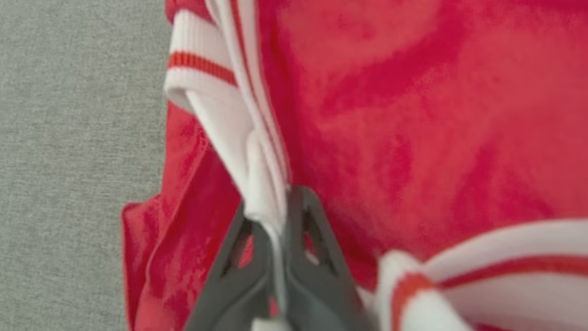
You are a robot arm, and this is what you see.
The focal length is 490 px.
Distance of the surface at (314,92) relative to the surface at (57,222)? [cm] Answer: 12.1 cm.
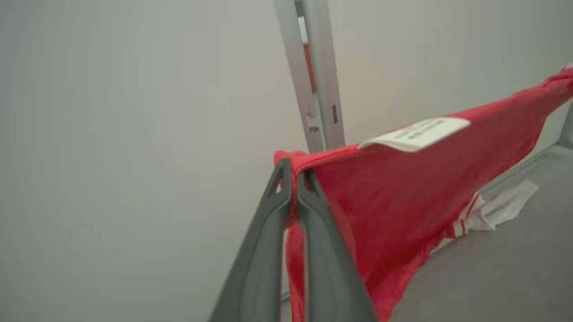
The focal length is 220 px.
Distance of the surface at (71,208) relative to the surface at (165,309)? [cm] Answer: 26.2 cm.
